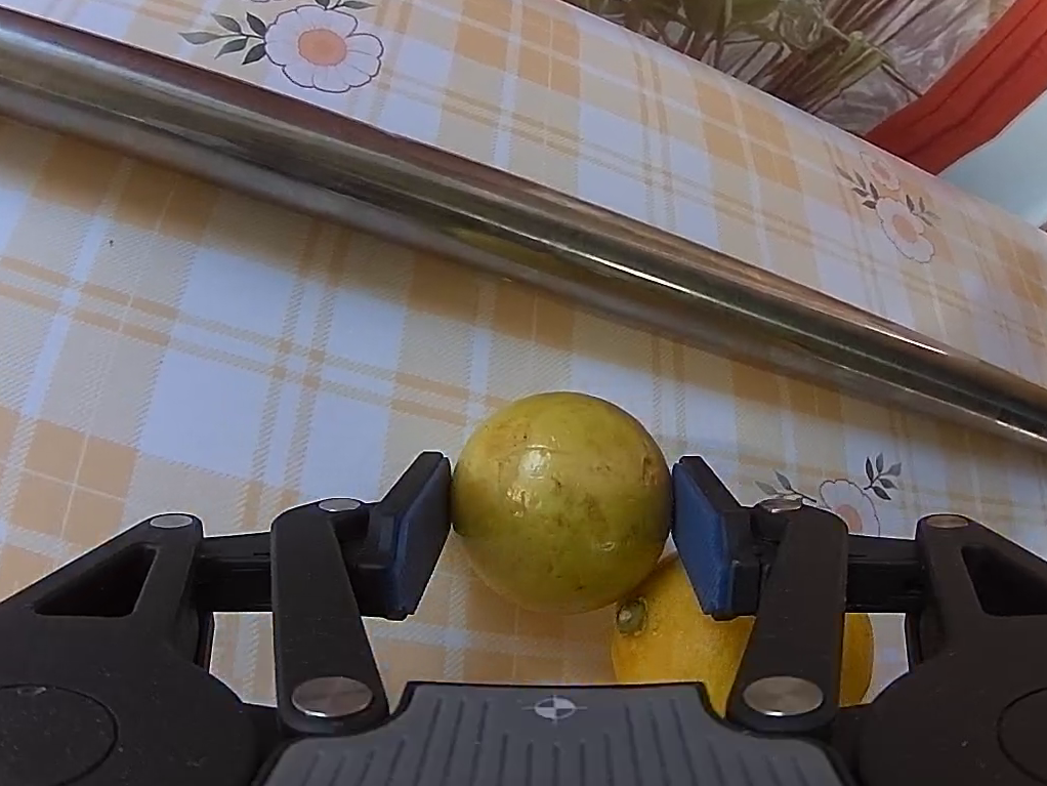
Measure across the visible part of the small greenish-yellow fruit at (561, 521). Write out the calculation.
Real size ≈ 4.2 cm
Edge pixels: (561, 391), (561, 613)
Size in the image = 613 - 391 = 222 px
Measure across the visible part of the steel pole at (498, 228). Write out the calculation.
Real size ≈ 2.6 cm
Edge pixels: (485, 271), (516, 175)
Size in the image = √((516 - 485)² + (271 - 175)²) = 101 px
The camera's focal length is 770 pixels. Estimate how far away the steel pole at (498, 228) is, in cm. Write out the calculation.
Depth = focal length × real size / size in the image = 770 × 2.6 / 101 = 19.8 cm
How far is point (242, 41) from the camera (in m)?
0.216
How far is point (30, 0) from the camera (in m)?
0.185
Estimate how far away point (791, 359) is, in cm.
23.5
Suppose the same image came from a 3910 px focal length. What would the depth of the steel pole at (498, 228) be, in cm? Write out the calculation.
Depth = focal length × real size / size in the image = 3910 × 2.6 / 101 = 100.7 cm
